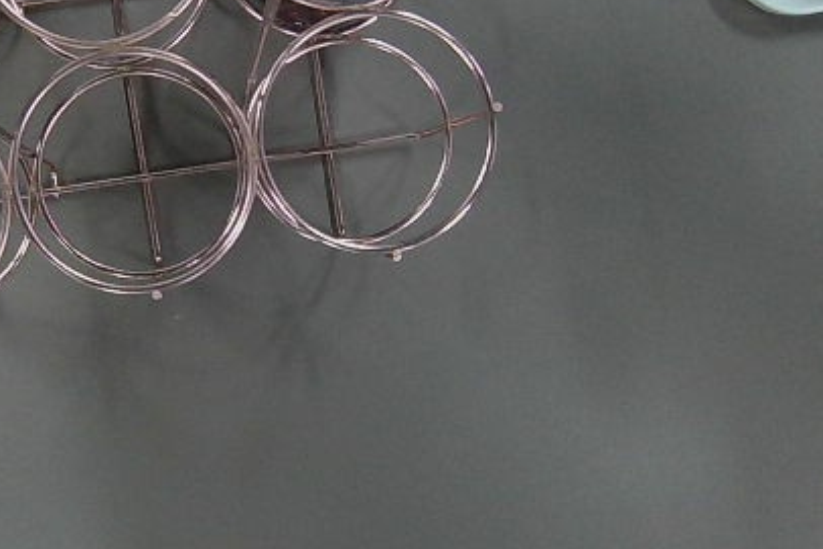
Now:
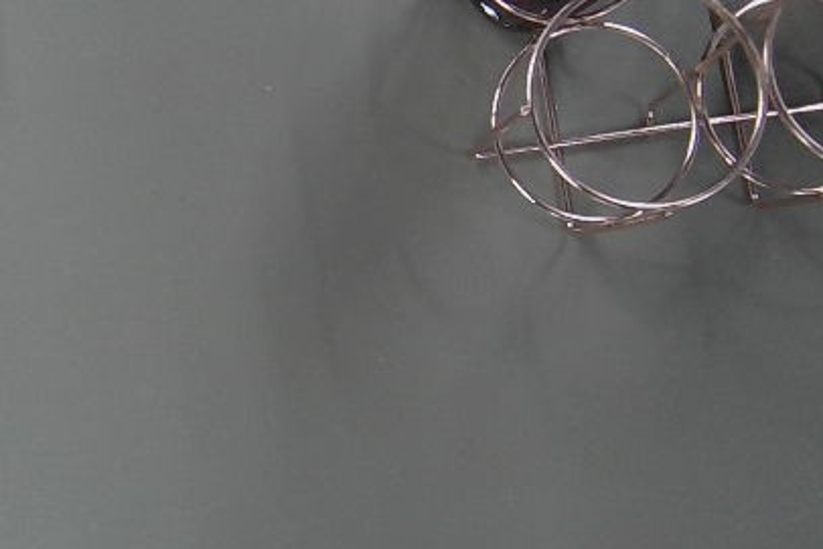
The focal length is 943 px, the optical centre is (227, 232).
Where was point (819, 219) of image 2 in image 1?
[224, 279]
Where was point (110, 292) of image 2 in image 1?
out of view
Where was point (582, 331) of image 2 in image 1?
out of view
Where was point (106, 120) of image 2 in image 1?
out of view
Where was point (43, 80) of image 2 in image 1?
out of view
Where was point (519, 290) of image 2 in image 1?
out of view
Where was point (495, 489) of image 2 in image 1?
out of view
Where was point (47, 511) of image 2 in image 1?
out of view
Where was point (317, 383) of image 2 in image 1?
out of view
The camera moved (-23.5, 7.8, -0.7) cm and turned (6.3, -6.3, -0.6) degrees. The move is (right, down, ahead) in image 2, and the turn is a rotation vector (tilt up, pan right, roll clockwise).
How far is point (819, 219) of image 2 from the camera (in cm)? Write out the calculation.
Match in image 1: (224, 279)
Lens distortion: small
Corrected for the turn = (224, 279) rotated by (-6.3, 6.3, 0.6) degrees = (328, 385)
Shift in x = 328 - 819 = -491 px
Pixels from centre = 328 - 227 = 101 px
Depth = (focal length * move right - pixels from centre * move ahead) / shift = (943 * (-23.5) - 101 * (-0.7)) / (-491) = (-22160.5 - (-70.7)) / (-491) = -22089.8 / (-491) = 45.0 cm
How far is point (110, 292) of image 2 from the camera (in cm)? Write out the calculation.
Match in image 1: out of view, so can't triangulate
Estimated depth ~ 46.2 cm
